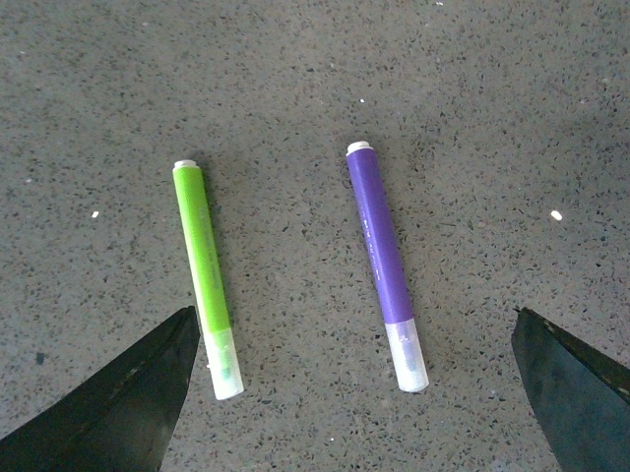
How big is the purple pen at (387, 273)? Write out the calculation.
Real size ≈ 13.2 cm
Edge pixels: (357, 142), (415, 392)
Apparent size = √((415 − 357)² + (392 − 142)²) = 257 px
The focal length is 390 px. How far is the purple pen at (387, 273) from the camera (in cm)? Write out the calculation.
Distance from the camera = focal length × real size / apparent size = 390 × 13.2 / 257 = 20.0 cm
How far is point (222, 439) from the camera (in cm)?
21.2
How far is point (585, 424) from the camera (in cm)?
7.7
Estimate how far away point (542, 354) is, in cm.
8.8
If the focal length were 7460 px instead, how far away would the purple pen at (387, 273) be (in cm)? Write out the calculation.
Distance from the camera = focal length × real size / apparent size = 7460 × 13.2 / 257 = 383.2 cm
